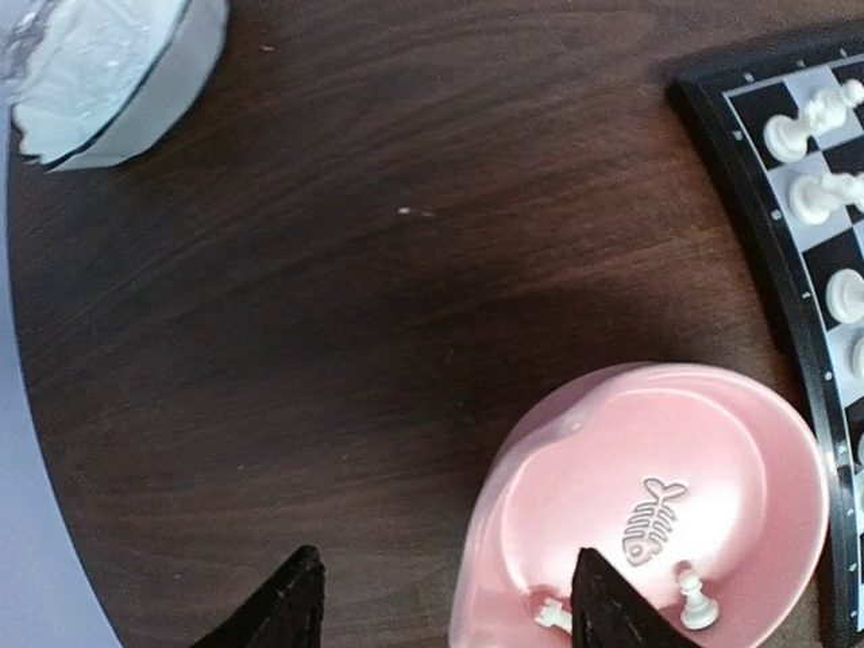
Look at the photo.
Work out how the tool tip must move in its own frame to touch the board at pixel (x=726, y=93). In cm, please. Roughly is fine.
right 10, up 12, forward 9
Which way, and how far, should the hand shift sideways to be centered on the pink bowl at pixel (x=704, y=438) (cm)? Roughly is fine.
right 9
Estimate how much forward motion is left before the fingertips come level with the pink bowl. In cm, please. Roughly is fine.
5
